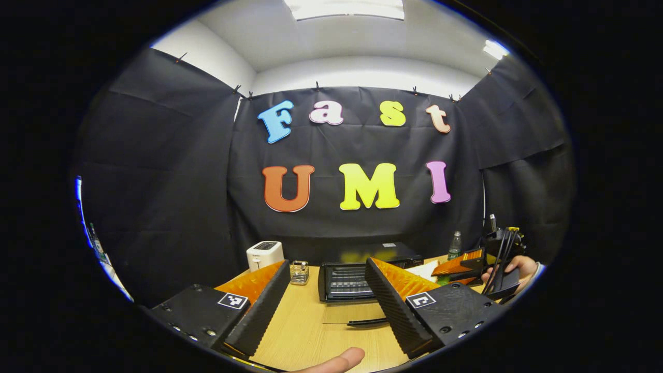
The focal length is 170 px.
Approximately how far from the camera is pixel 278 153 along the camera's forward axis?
38.98 inches

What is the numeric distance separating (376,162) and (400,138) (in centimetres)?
27.7

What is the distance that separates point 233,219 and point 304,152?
0.666 meters

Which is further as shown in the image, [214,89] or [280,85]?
[280,85]

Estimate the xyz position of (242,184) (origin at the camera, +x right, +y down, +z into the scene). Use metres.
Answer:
(-0.538, -0.037, 0.936)

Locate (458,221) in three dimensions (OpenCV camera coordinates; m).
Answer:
(0.849, 0.234, 0.822)

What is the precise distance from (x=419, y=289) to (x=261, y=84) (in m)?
2.180

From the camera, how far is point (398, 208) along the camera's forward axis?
2.888 ft

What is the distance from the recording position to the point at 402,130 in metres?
0.975

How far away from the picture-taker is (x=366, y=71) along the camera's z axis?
1.246 metres

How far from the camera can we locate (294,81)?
1.398m

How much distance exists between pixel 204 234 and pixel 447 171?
60.60 inches

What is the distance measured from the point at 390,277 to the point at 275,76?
2.186 meters

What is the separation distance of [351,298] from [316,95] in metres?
1.367

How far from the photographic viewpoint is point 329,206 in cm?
90.6

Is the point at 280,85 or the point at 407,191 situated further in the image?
the point at 280,85

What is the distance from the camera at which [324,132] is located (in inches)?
39.16

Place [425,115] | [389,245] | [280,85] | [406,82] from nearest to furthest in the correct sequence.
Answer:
[389,245]
[425,115]
[406,82]
[280,85]

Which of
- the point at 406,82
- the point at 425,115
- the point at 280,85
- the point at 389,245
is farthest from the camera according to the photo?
the point at 280,85

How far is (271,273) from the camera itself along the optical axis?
0.374 feet

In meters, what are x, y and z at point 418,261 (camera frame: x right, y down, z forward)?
(0.277, 0.252, 0.412)

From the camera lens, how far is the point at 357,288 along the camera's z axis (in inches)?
19.16

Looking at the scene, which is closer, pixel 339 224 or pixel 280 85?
pixel 339 224
